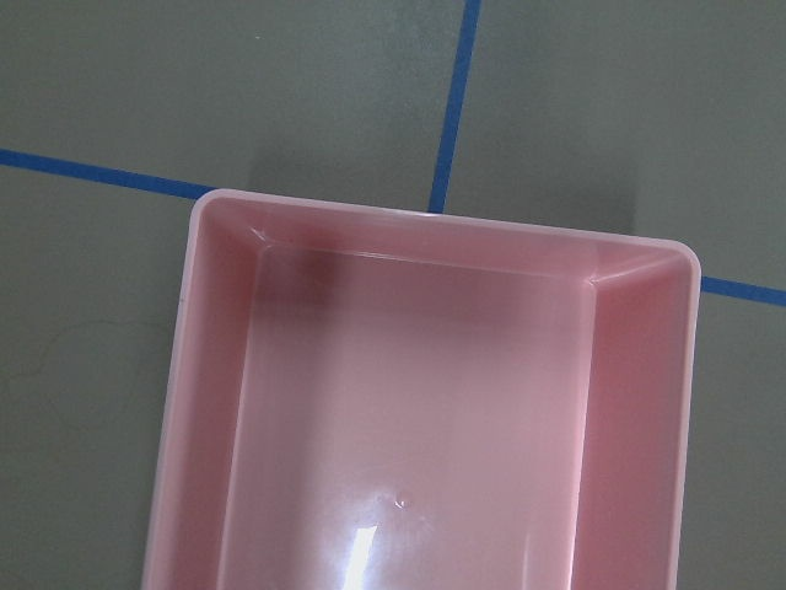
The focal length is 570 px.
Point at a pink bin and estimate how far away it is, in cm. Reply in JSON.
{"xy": [419, 400], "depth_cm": 36.3}
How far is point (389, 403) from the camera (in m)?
0.362
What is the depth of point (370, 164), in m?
0.374
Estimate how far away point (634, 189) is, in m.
0.378
